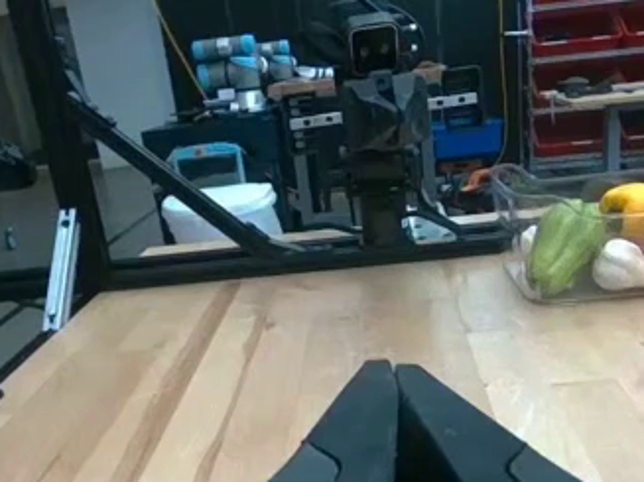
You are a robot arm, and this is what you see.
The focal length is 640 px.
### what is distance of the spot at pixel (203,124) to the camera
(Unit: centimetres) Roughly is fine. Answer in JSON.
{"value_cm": 282}

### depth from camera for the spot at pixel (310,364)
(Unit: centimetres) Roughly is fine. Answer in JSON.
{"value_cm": 53}

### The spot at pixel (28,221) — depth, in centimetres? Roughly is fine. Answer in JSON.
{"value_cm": 394}

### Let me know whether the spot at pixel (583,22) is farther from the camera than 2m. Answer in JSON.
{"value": true}

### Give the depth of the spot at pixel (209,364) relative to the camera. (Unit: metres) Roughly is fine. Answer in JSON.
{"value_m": 0.56}

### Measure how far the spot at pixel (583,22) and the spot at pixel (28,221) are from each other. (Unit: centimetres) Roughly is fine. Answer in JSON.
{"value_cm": 360}

